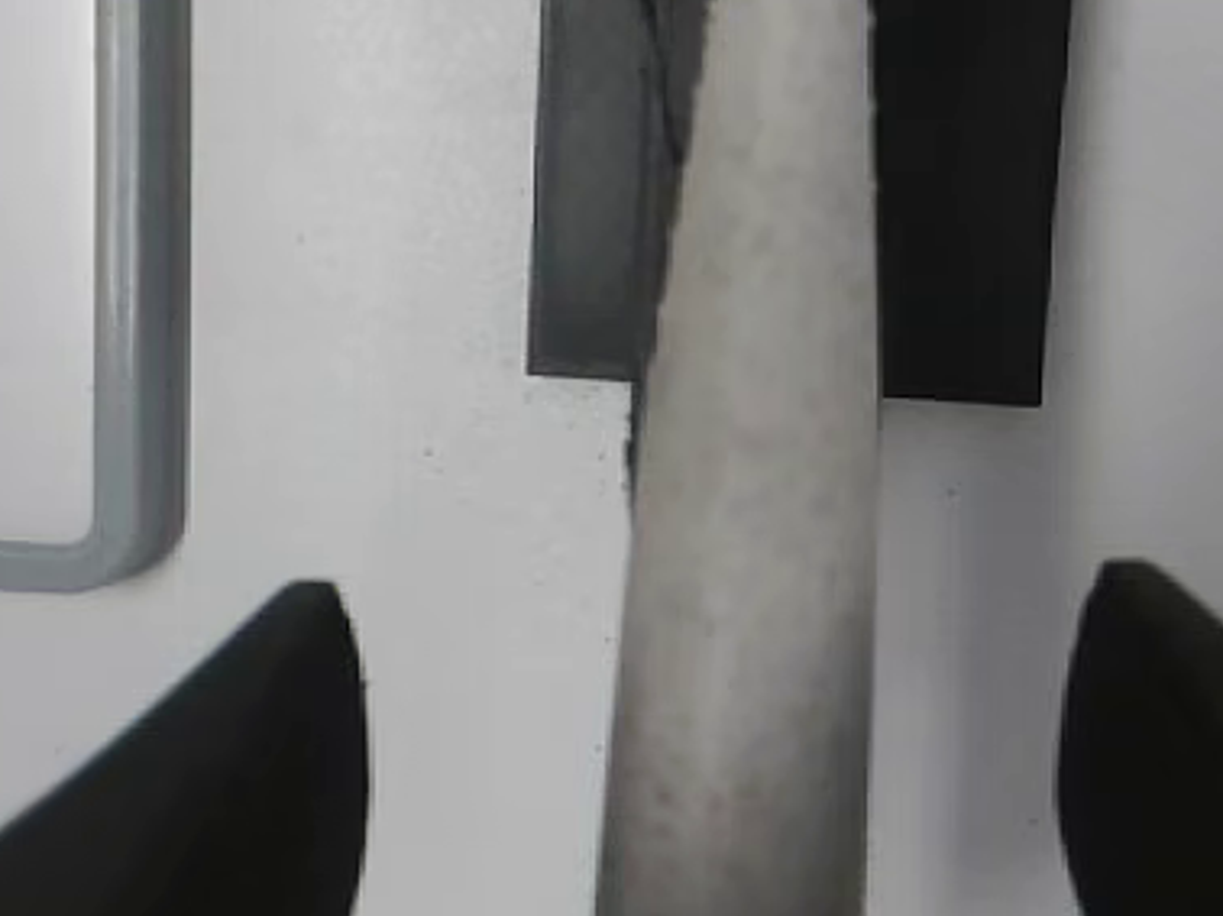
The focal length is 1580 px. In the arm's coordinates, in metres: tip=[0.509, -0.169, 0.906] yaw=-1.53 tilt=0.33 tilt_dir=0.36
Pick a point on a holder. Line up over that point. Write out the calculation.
Holder: pixel (988, 43)
Spot straight below the gripper: (719, 704)
Error right in the picture ≈ 0.028 m
Error up in the picture ≈ 0.060 m
Picture right, in the arm's axes = (cos(yaw), sin(yaw)) = (cos(-1.53), sin(-1.53)) = (0.041, -0.999)
Picture up, in the arm's axes = (-sin(yaw), cos(yaw)) = (0.999, 0.041)
Move = error right × picture right + error up × picture up = 0.028 × (0.041, -0.999) + 0.060 × (0.999, 0.041) = (0.061, -0.026) m
Goal = tip + move = (0.509, -0.169) + (0.061, -0.026) = (0.570, -0.195) m
Distance to move = √(0.061² + (-0.026)²) = 0.066 m
Lined up before the move (within 0.02 m)? 0.066 ≥ 0.02, so no
